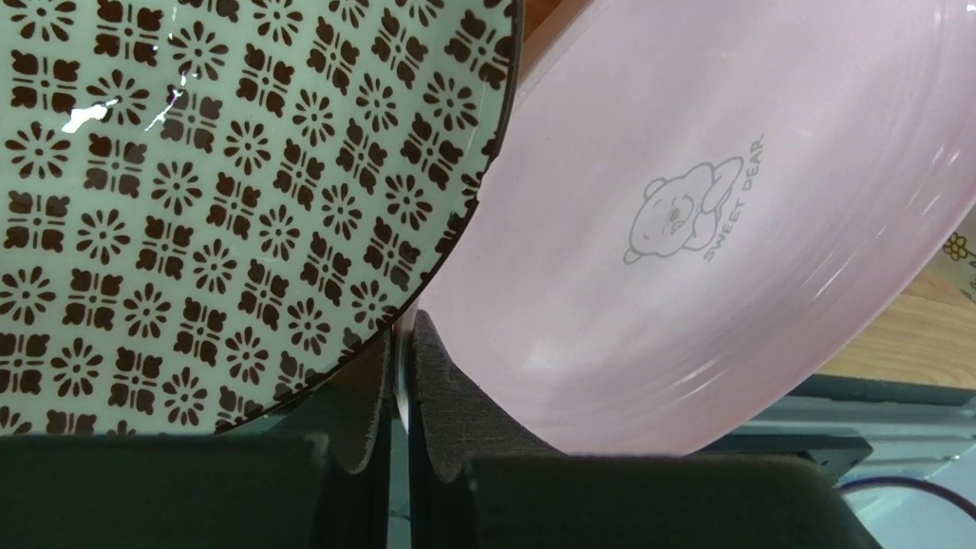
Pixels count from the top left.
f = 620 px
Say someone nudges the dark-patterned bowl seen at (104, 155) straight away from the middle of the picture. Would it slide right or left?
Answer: Left
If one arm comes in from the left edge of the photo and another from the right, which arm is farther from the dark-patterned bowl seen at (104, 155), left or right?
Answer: Right
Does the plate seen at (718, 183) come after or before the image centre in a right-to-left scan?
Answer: Before
